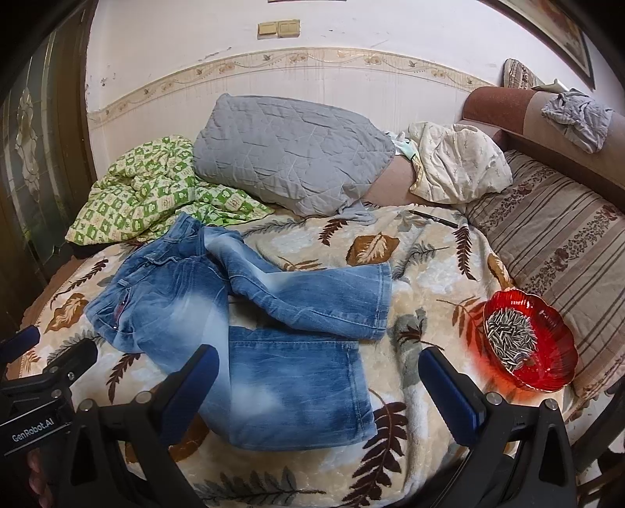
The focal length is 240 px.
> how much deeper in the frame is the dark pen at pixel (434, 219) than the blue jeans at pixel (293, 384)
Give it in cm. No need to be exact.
37 cm
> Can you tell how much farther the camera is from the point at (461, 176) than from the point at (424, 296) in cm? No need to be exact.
22 cm
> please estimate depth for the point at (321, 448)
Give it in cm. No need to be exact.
20 cm
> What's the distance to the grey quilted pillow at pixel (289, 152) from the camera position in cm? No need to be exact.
57 cm
